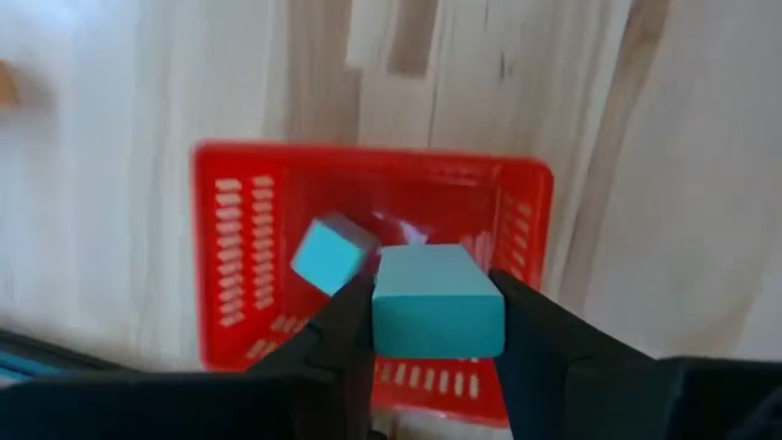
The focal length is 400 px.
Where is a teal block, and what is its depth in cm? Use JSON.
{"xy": [438, 301], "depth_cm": 8.6}
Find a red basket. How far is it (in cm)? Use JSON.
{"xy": [468, 199], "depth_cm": 21.0}
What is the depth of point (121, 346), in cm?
28.2
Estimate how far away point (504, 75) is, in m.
0.197
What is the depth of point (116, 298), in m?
0.275
